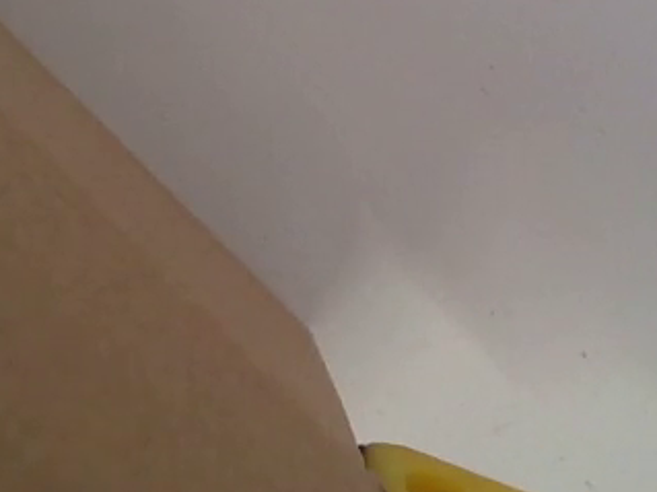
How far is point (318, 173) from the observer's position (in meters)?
0.196

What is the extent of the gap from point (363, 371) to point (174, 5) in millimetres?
101

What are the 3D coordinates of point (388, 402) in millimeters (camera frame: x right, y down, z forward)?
(15, 39, 204)

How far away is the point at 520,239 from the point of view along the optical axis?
20.1 cm

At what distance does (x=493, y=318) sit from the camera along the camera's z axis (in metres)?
0.203

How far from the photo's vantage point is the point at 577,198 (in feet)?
0.659

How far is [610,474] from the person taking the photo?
0.691 feet

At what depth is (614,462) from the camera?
210 millimetres

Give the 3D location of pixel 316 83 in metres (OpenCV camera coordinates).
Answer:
(-0.003, -0.040, 0.193)

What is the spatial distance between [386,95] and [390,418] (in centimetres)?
8.1

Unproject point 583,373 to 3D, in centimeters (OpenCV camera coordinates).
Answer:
(6.5, 3.2, 20.7)

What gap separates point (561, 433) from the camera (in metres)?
0.208

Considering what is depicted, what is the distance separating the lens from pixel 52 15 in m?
0.188

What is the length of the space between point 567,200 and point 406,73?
0.052 metres

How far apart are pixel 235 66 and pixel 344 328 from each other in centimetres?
6.9

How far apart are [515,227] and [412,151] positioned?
0.032 meters

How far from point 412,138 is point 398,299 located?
0.131 ft

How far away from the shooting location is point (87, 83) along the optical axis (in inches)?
7.51
